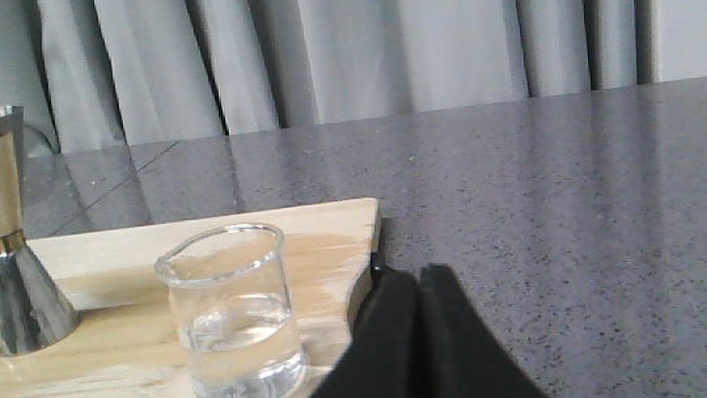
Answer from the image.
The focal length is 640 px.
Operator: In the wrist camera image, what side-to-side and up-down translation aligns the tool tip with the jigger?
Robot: Left 18.7 centimetres, down 12.2 centimetres
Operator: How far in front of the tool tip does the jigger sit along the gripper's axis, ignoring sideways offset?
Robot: About 17.1 centimetres
